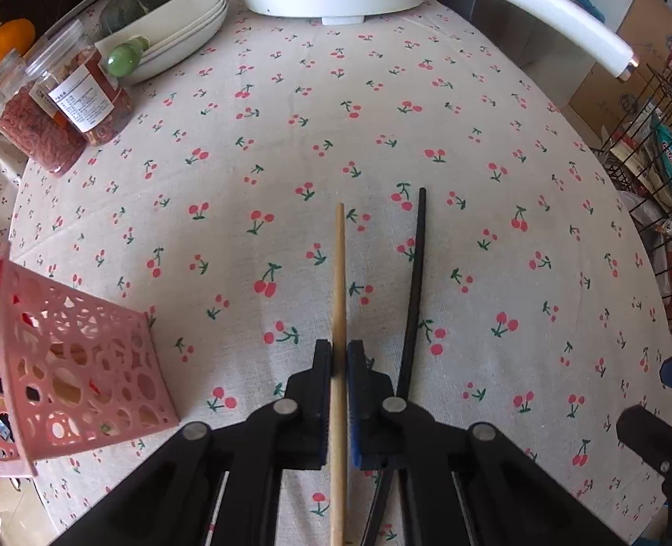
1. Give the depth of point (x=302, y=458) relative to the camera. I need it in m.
0.065 m.
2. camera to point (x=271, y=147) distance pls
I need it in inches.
6.6 in.
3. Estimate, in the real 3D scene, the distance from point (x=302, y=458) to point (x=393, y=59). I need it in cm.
26.6 cm.
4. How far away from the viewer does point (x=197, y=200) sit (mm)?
161 mm.
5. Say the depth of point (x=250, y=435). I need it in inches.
2.5 in.
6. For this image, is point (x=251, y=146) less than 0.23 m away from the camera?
Yes.
